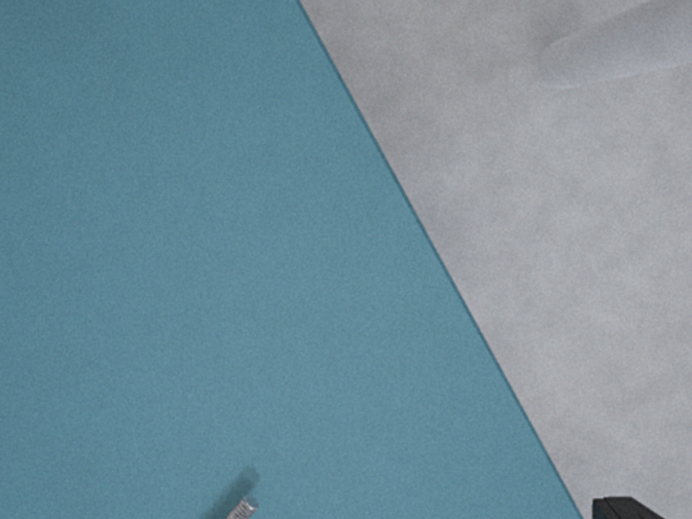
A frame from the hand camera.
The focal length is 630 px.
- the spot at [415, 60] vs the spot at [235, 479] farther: spot at [415, 60]
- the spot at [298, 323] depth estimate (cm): 32.3
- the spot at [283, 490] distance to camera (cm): 34.1
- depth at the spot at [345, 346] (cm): 32.6
